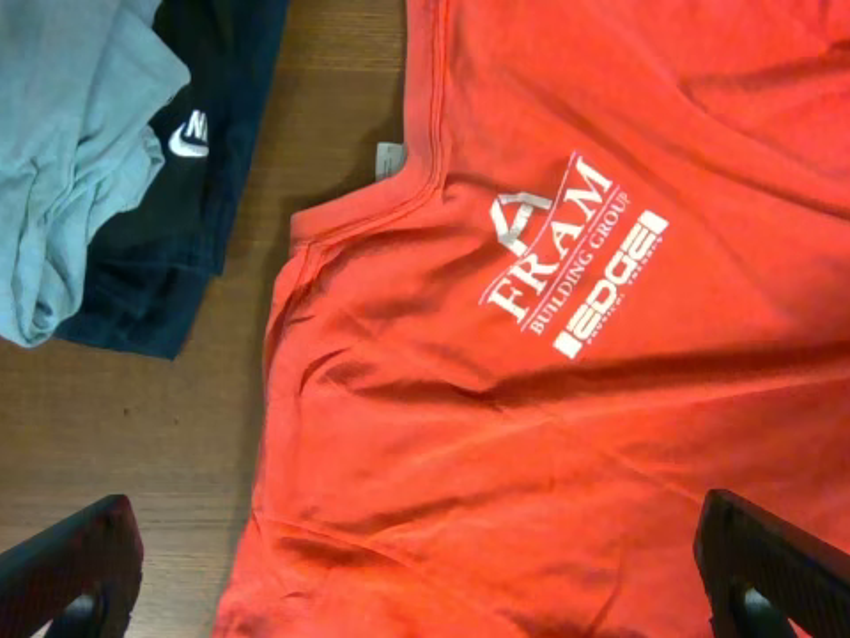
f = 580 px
Question: From the camera's view, to sweep the logo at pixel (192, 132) away from the gripper, do you sweep to the right?
A) no
B) yes
Answer: A

Question: Should an alarm that triggers when the logo is left of the gripper in the camera view stay silent?
A) no
B) yes
Answer: A

